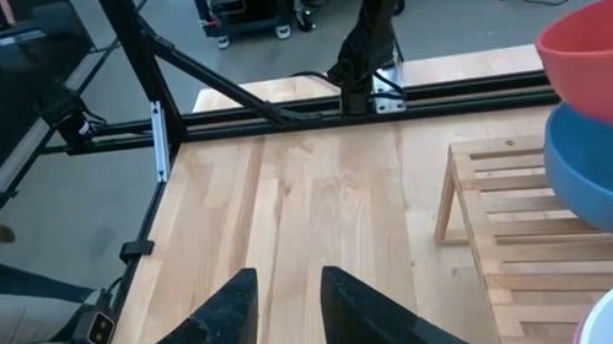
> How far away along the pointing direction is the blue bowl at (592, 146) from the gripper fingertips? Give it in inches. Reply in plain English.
Along where the gripper points, the separation between its tips and the blue bowl at (592, 146) is 9.7 inches.
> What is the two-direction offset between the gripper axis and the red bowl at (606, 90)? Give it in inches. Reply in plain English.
Aligning the claw with the red bowl at (606, 90) in the gripper's own frame takes 8.6 inches to the right and 1.7 inches up.
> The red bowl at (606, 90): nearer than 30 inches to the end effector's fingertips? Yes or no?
yes
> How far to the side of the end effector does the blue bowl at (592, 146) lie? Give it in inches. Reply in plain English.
Relative to the jaws, the side-to-side position of the blue bowl at (592, 146) is 11.5 inches to the right.
